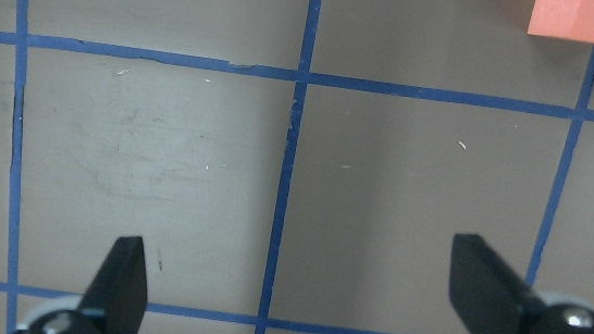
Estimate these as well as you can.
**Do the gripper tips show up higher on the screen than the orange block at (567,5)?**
No.

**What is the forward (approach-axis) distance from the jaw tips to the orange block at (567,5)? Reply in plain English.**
Ignoring sideways offset, the orange block at (567,5) is ahead of the fingertips along the approach axis by 0.242 meters.

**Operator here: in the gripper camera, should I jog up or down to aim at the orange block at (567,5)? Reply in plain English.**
For the jaws to point directly at the orange block at (567,5), the camera frame direction is up.

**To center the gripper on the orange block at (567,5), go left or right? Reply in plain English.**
Horizontally, the orange block at (567,5) is offset from the gripper to the right.

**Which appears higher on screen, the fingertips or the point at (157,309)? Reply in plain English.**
In the camera image, the fingertips appear higher than the point at (157,309).

